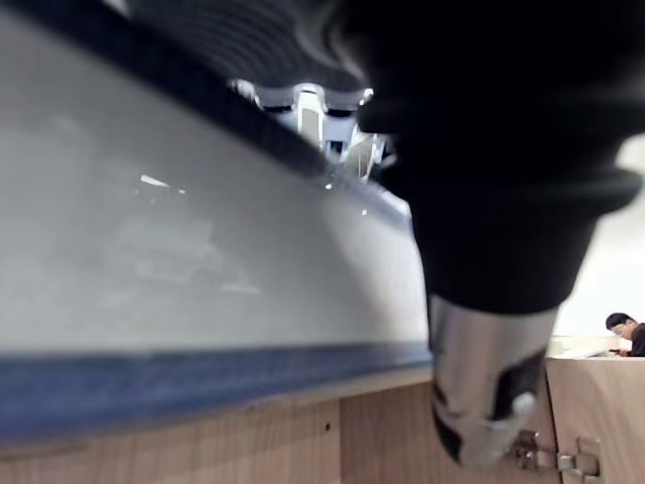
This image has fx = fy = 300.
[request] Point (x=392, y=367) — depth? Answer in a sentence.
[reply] The estimated depth of point (x=392, y=367) from the camera is 9 centimeters.
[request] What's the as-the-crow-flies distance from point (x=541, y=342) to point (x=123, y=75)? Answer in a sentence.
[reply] The straight-line distance between point (x=541, y=342) and point (x=123, y=75) is 8 centimeters.
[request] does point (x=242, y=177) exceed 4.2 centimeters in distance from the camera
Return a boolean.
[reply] true
